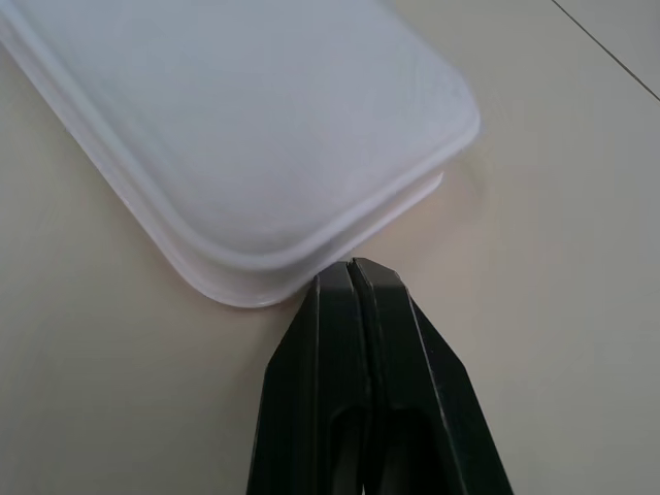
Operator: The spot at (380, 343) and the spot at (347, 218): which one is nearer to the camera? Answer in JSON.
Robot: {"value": "spot at (380, 343)"}
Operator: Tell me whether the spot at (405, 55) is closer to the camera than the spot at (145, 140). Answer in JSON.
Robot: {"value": false}
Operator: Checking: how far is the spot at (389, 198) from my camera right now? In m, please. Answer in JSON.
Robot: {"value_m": 0.093}
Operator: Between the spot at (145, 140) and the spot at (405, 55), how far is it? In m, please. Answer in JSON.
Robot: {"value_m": 0.074}
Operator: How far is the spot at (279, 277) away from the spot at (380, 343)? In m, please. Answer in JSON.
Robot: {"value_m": 0.030}
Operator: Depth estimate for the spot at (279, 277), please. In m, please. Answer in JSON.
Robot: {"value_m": 0.085}
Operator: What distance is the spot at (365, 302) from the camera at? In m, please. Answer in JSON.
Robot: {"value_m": 0.071}
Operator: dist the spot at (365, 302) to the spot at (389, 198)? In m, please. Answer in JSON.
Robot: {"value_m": 0.032}
